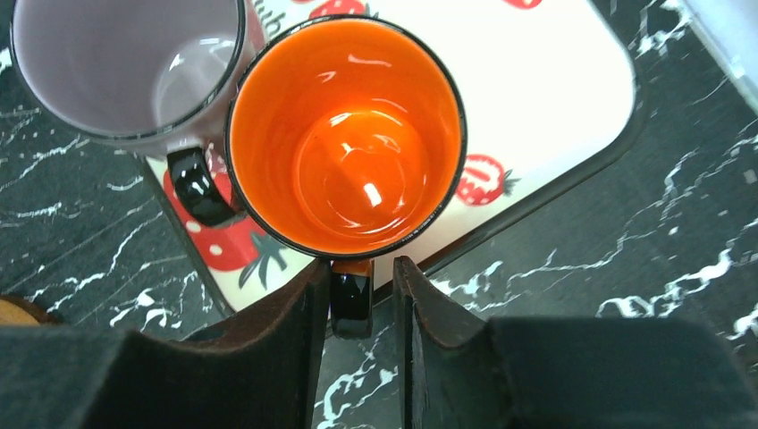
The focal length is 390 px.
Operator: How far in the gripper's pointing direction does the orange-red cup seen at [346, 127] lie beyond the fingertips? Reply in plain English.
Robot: I'd say 1.8 inches.
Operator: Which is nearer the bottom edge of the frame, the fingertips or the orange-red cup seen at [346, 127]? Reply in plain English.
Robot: The fingertips are closer to the bottom edge than the orange-red cup seen at [346, 127].
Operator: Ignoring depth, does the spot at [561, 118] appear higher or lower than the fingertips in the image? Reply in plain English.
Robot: The spot at [561, 118] is higher in the image.
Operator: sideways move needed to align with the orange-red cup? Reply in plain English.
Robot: 0.2 inches to the left, more or less.
